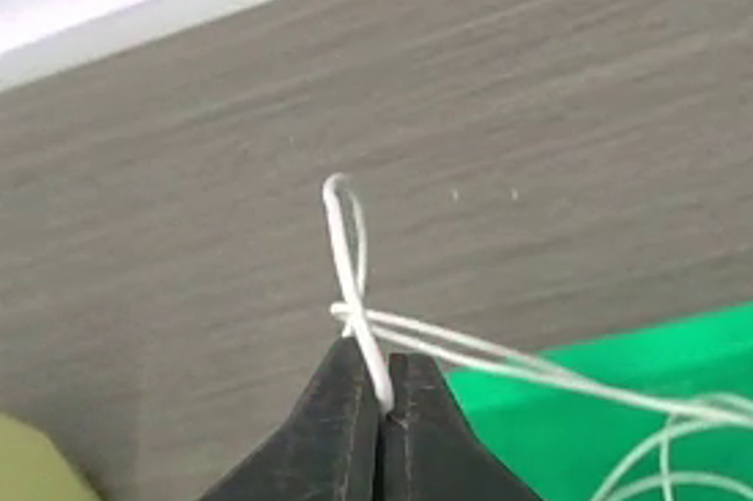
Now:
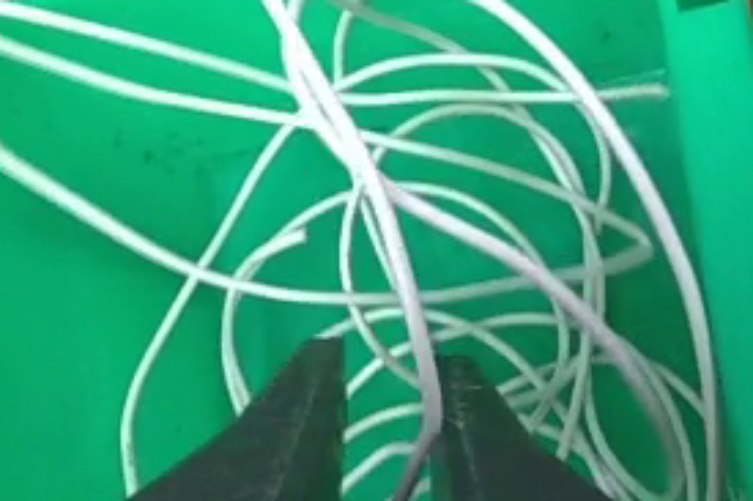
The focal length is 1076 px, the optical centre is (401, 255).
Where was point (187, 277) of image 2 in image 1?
out of view
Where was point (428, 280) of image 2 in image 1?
out of view
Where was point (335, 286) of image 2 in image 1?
out of view
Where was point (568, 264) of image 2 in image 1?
out of view
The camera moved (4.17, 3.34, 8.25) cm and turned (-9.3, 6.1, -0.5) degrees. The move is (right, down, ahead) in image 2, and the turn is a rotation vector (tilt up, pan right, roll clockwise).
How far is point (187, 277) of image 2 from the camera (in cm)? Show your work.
Match in image 1: out of view, so can't triangulate
Estimated depth ≈ 19.4 cm
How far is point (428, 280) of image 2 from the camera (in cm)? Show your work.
Match in image 1: out of view, so can't triangulate
Estimated depth ≈ 20.3 cm
